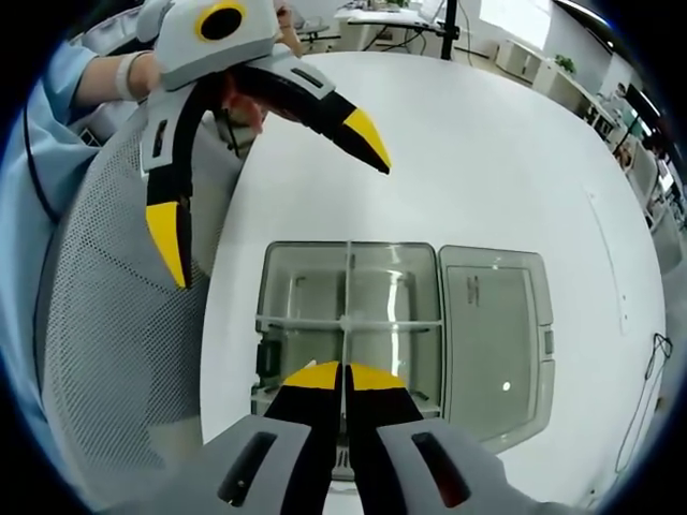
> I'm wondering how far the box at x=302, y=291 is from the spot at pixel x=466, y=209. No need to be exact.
~180 mm
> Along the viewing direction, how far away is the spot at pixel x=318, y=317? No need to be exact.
~176 mm
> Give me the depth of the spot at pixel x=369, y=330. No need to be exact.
~169 mm
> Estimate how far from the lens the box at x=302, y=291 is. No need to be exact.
~185 mm
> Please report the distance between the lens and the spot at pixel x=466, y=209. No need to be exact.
~206 mm
